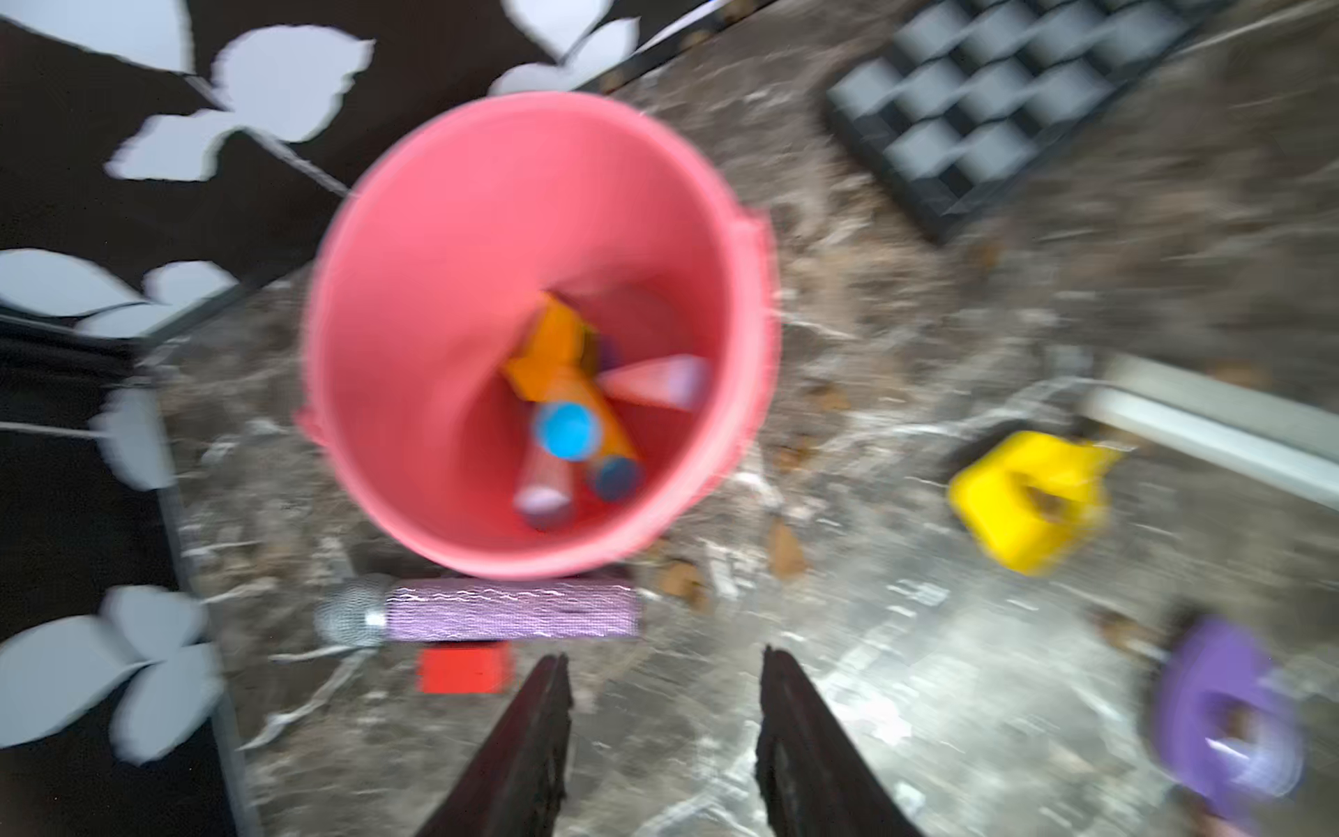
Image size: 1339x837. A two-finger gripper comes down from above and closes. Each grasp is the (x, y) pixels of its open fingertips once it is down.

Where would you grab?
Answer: [[988, 435], [1071, 549]]

